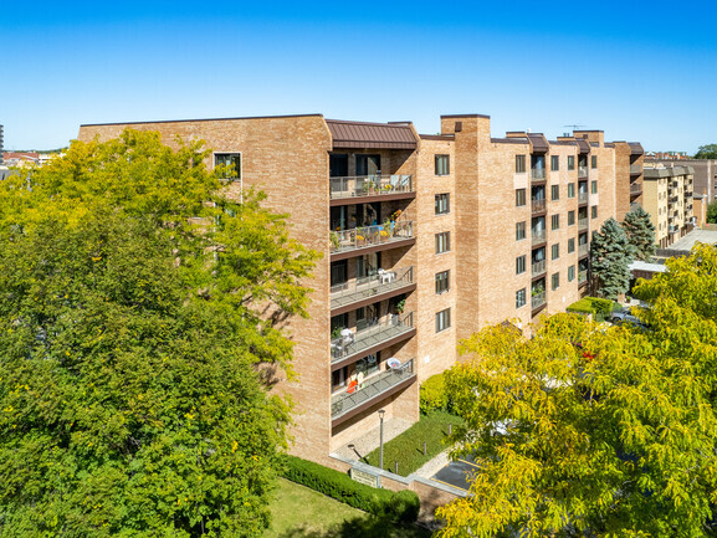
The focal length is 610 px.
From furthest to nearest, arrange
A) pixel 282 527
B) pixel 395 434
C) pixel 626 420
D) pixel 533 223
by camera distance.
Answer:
1. pixel 533 223
2. pixel 395 434
3. pixel 282 527
4. pixel 626 420

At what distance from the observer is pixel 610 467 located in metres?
12.9

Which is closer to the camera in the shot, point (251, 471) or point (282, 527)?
point (251, 471)

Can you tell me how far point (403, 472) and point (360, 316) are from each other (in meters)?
8.01

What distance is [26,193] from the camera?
101ft

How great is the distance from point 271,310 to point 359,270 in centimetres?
533

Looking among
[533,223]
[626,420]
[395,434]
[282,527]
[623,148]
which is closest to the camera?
[626,420]

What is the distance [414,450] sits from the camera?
2949 cm

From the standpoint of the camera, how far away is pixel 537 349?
15684 millimetres

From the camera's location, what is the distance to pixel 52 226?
20.0m

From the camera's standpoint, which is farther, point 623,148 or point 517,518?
point 623,148

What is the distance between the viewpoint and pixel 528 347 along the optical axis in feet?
52.3

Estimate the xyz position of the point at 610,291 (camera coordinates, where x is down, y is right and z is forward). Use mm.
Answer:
(2004, 22632, 54553)

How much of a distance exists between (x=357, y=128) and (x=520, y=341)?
14.4 m

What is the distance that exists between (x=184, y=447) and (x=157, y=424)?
3.82ft

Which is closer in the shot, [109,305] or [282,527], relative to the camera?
[109,305]

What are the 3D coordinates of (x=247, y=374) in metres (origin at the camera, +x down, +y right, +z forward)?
(3.35, -3.50, 19.26)

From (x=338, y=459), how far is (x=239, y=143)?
15.2m

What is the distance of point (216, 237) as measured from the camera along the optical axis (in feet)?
80.5

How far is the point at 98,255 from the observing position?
64.6 ft

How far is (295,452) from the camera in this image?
93.6ft

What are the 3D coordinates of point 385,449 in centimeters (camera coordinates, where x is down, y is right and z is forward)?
(881, 134, 2974)

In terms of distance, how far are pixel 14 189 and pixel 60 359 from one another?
1778 cm
